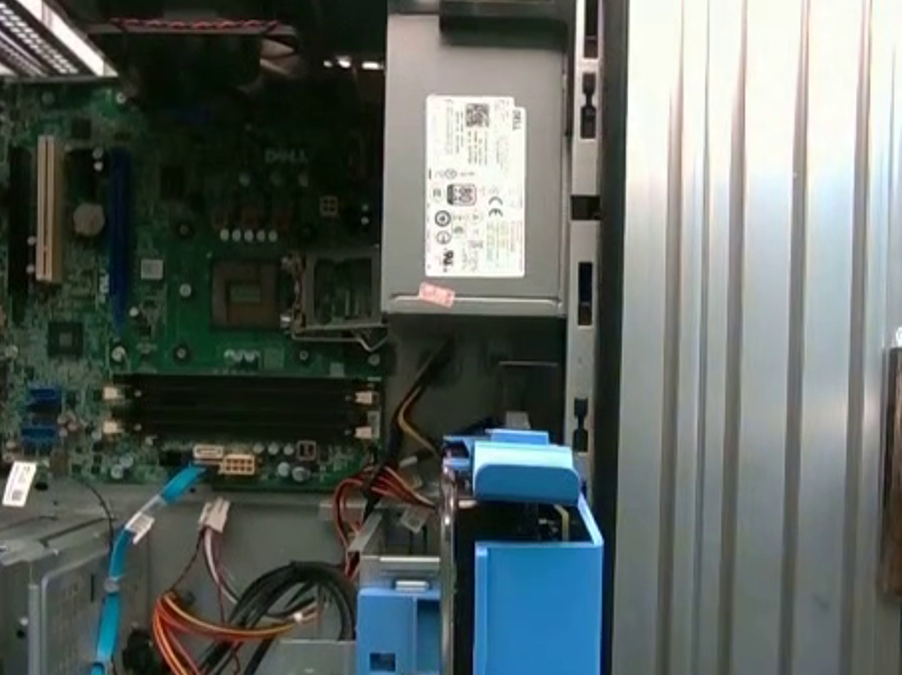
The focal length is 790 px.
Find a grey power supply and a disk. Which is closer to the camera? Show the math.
Grey power supply: at (475, 177), depth ≈ 33.5 cm
Disk: at (531, 612), depth ≈ 11.9 cm
Depths: 11.9 < 33.5
Closer to the camera: disk
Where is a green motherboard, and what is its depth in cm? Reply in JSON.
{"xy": [191, 286], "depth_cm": 47.4}
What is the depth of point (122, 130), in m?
0.47
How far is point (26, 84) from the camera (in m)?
0.47
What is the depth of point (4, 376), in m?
0.47
